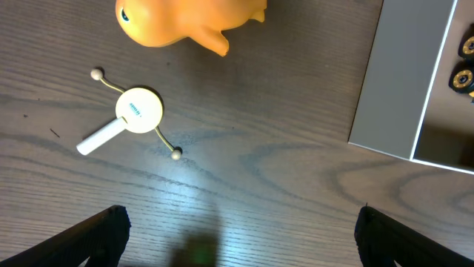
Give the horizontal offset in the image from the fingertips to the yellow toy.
7.0 cm to the left.
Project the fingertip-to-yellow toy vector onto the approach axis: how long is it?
16.1 cm.
